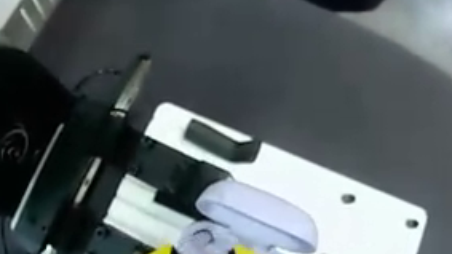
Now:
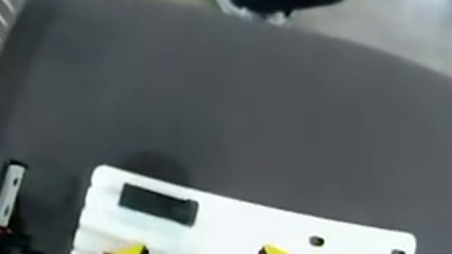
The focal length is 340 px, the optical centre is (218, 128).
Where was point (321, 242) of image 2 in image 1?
[352, 199]
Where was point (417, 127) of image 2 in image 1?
[436, 120]
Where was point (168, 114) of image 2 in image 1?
[230, 68]
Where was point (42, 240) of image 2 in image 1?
hidden
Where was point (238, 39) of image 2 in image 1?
[297, 17]
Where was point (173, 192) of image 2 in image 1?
[230, 134]
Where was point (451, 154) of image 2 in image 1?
out of view
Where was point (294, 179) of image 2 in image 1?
[332, 143]
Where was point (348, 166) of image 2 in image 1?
[377, 141]
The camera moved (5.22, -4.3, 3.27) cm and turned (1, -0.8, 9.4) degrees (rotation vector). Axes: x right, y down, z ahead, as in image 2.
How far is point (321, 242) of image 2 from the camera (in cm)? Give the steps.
In image 1: (352, 199)
Lens distortion: too large to triangulate
Depth ≈ 25.9 cm
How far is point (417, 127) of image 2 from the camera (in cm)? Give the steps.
In image 1: (436, 120)
Lens distortion: too large to triangulate
Depth ≈ 29.6 cm
